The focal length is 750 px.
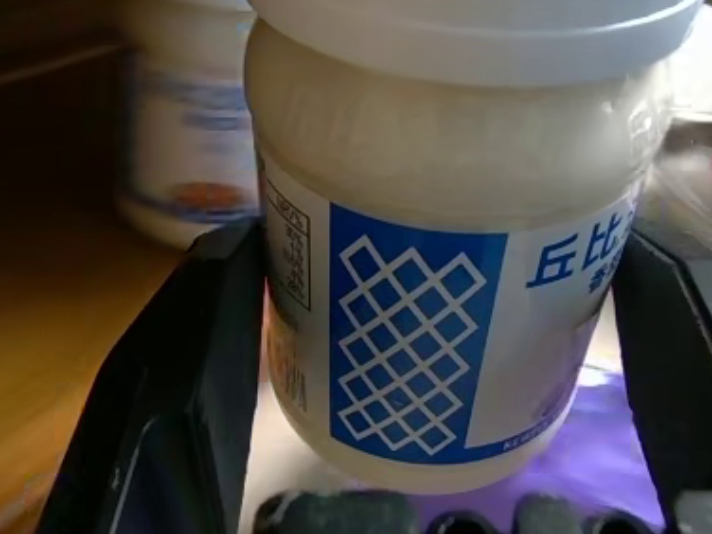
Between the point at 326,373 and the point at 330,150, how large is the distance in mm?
38

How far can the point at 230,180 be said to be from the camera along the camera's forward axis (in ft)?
0.705

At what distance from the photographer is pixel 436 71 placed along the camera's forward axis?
0.070 metres

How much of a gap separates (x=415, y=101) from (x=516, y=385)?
1.81 inches

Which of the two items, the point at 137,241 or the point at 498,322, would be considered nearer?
the point at 498,322

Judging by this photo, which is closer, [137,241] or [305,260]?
[305,260]

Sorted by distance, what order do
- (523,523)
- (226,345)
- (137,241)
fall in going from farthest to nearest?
(137,241) > (226,345) > (523,523)

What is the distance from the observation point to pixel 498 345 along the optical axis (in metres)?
0.095

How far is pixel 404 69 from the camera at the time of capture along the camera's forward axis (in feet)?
0.233

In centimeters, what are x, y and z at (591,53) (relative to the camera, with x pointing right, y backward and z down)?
(2.2, -6.9, -2.0)

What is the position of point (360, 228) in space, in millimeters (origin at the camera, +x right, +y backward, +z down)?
(1, -85, -5)

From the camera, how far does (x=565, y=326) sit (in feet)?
0.323

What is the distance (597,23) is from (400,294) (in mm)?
39

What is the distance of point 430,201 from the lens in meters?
0.080

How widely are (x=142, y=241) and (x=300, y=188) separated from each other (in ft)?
0.501

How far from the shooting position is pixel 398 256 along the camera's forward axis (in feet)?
0.283

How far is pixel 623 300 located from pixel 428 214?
0.144 feet

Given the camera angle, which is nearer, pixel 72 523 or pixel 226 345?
pixel 72 523

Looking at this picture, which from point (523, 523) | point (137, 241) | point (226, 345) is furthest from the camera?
point (137, 241)

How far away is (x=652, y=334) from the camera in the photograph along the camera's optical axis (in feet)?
0.317

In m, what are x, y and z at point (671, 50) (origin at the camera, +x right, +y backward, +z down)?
(0.033, -0.074, -0.022)

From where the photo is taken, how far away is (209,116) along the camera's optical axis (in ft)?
0.659
